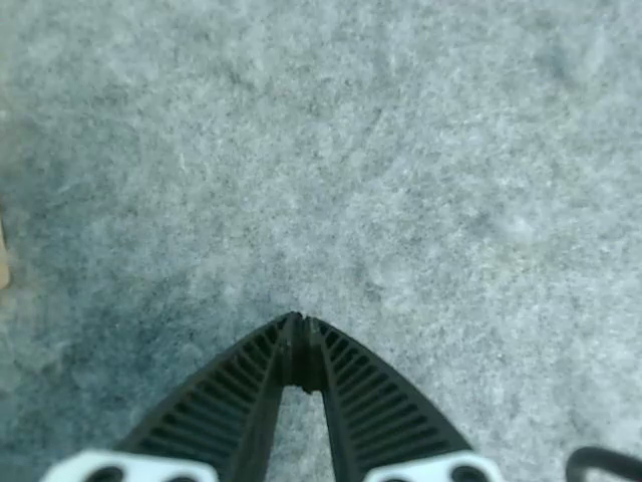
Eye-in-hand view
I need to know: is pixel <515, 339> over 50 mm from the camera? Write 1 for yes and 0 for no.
1
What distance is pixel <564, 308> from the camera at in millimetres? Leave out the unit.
134
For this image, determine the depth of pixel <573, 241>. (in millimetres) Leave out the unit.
138
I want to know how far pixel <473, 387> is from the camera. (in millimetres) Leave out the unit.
132
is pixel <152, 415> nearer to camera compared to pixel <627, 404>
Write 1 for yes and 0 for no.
1
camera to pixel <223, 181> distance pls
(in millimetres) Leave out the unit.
144
